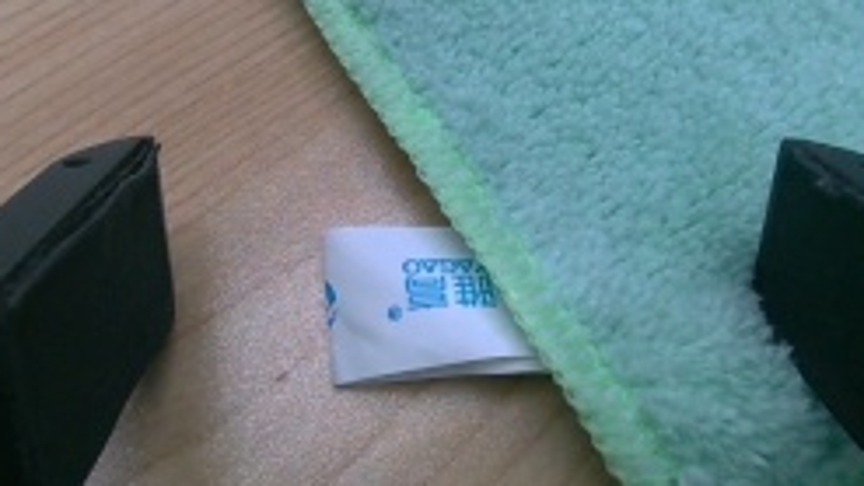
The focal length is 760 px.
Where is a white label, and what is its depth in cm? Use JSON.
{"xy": [418, 319], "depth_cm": 9.2}
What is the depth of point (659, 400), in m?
0.087
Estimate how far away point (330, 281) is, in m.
0.102
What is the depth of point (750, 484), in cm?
8.3
